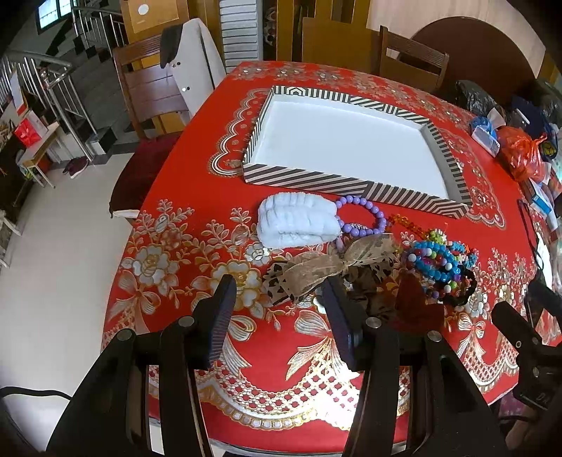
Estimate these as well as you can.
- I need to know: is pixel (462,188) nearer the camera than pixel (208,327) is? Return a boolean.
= false
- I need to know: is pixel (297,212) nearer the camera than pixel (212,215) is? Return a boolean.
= true
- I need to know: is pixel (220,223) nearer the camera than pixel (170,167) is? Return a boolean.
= true
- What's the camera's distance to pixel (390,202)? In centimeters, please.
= 24.9
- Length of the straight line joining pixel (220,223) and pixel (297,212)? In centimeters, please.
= 9.2
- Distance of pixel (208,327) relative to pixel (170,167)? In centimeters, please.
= 28.0
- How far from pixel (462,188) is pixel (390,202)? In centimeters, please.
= 14.5
